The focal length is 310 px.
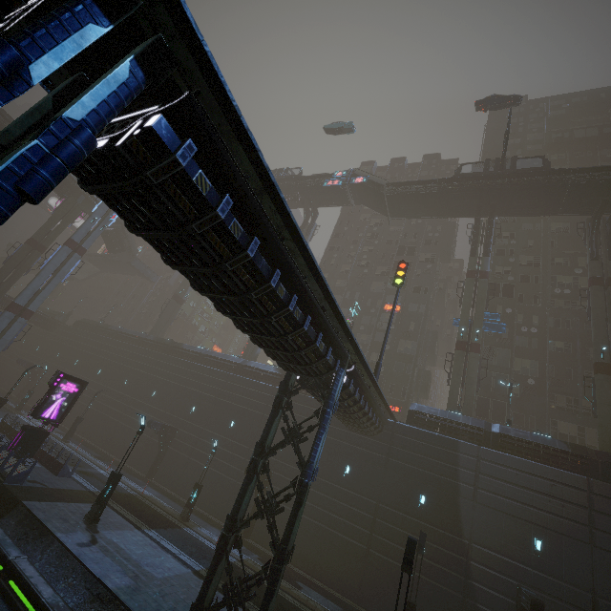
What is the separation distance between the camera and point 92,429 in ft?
120

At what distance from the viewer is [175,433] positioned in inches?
1245

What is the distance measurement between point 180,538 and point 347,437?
13509mm

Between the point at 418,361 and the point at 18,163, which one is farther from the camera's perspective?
the point at 418,361

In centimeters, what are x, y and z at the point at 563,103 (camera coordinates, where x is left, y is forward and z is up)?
(-4491, 5312, 3511)

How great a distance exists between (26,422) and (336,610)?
34.8 m

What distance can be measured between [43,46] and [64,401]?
82.9ft

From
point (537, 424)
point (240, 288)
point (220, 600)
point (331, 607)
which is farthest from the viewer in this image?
point (537, 424)

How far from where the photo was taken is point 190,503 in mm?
22453

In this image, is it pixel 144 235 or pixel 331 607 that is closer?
pixel 144 235

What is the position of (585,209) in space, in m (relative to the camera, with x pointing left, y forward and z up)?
(-28.79, 31.39, 9.86)

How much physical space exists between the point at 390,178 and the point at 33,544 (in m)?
61.2

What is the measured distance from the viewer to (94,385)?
40.3 m

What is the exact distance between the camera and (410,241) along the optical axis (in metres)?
46.6

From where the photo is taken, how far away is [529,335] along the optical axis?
1385 inches

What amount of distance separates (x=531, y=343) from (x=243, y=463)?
110ft

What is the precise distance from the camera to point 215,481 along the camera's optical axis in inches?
1086

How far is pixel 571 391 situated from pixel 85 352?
6090 centimetres

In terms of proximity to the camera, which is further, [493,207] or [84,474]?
[493,207]

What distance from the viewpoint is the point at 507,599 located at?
1773cm

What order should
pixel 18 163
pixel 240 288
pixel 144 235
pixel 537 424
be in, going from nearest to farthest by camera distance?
pixel 18 163
pixel 144 235
pixel 240 288
pixel 537 424

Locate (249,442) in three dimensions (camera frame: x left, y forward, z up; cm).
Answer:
(523, 2862, -1284)

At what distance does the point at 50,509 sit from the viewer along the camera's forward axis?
52.5 ft
